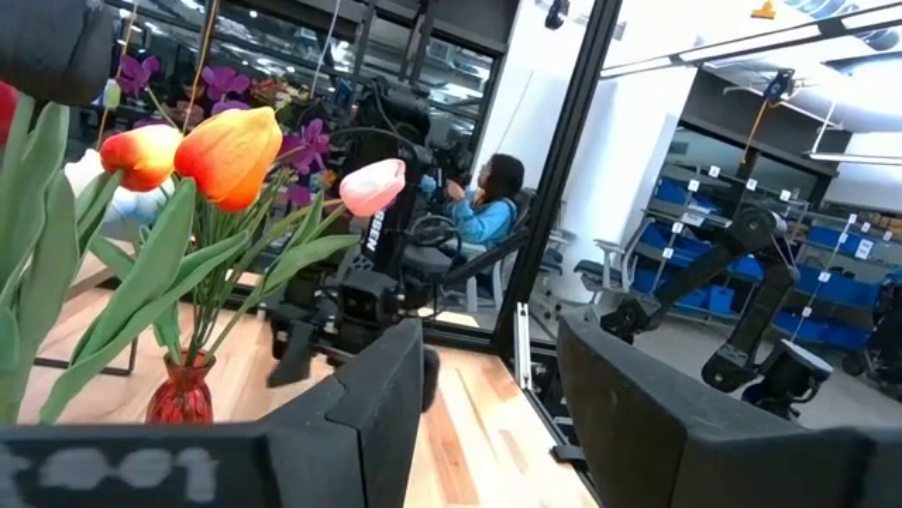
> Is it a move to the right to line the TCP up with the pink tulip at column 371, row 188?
no
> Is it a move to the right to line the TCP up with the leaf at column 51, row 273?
no
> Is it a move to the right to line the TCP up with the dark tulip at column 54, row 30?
no
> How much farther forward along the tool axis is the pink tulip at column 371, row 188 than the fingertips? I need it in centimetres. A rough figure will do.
21 centimetres
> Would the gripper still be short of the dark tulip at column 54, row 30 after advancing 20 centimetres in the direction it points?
no
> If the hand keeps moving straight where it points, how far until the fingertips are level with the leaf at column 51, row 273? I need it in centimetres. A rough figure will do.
8 centimetres
